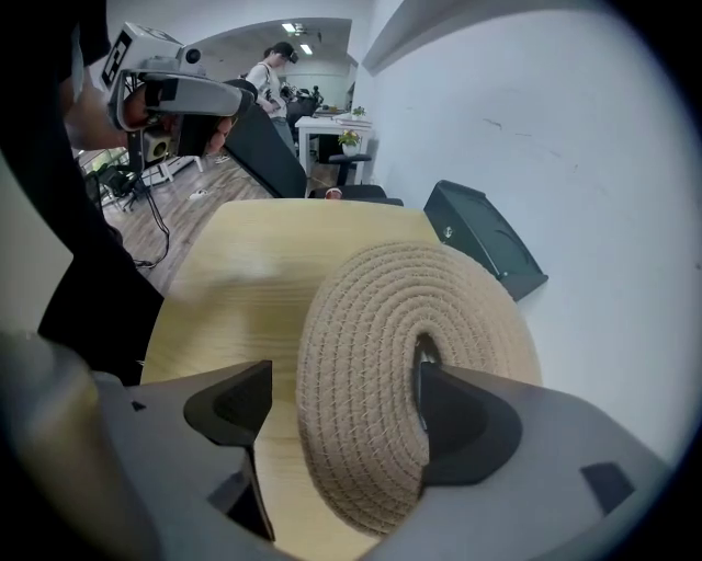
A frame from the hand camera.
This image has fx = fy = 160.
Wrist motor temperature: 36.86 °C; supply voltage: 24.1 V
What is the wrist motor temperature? 36.86 °C
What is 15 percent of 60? 9
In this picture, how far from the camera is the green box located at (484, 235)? ~8.6 inches
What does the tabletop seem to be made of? Light-coloured wood
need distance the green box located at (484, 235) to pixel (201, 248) ~18.4 inches
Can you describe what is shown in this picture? A gripper is over a light wooden table with a beige coiled rope item between its jaws, next to a white wall, while a person stands in the background and another gripper-like device is held at the left.
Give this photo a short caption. Gripper holding a coiled rope mat
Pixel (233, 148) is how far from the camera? ~13.0 inches
